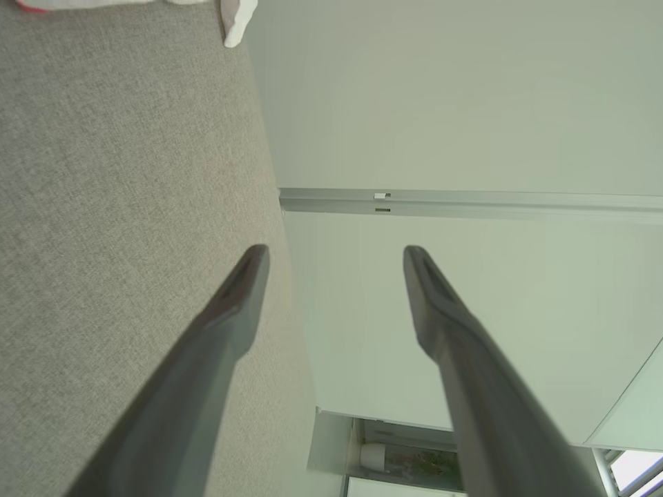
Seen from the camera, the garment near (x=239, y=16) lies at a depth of 256 millimetres.
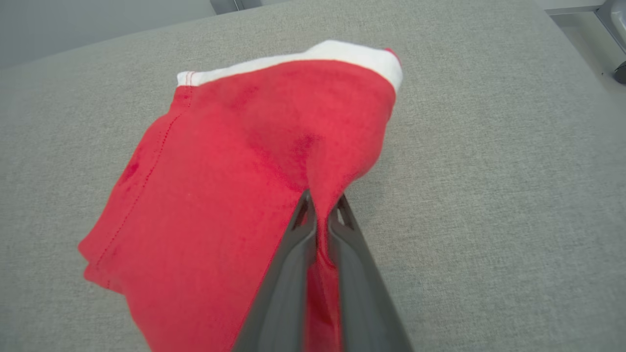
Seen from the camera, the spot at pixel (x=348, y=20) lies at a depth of 232 millimetres.
